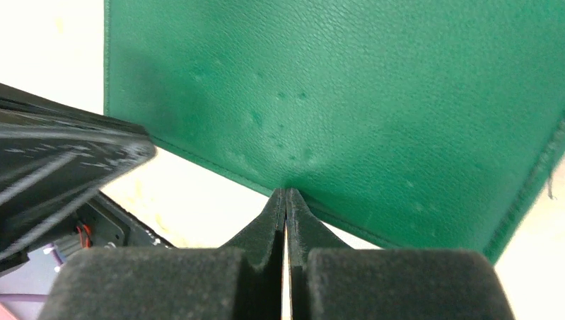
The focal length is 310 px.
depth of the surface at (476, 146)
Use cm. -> Somewhere near 11.2 centimetres.
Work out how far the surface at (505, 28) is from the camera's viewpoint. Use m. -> It's about 0.101 metres away.
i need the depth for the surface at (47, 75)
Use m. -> 0.358 metres.
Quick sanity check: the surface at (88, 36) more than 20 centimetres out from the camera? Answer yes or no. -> Yes
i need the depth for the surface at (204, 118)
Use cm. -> Maybe 16.0 centimetres.
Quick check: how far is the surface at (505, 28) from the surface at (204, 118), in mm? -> roughly 132 millimetres
